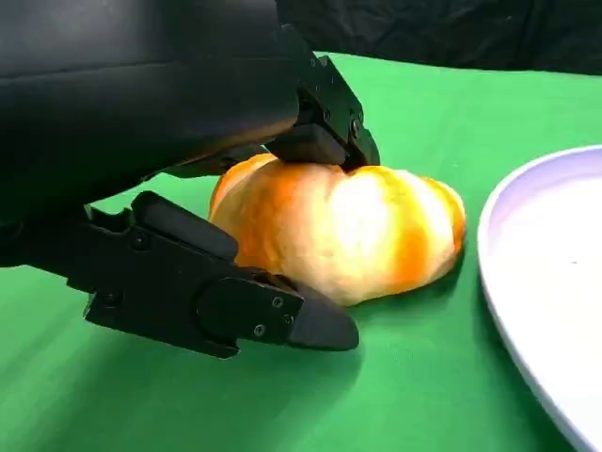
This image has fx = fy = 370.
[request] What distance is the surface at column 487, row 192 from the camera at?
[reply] It's roughly 191 millimetres from the lens.
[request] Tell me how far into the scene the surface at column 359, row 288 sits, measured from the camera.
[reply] 122 millimetres.
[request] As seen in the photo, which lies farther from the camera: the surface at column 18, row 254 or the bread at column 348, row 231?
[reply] The farther one is the bread at column 348, row 231.
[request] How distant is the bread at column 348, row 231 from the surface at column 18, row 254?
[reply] Around 84 millimetres.
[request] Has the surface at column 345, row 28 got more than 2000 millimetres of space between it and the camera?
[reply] No
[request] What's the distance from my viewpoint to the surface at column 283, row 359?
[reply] About 124 millimetres.
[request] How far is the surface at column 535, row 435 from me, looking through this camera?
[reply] Looks like 100 millimetres.
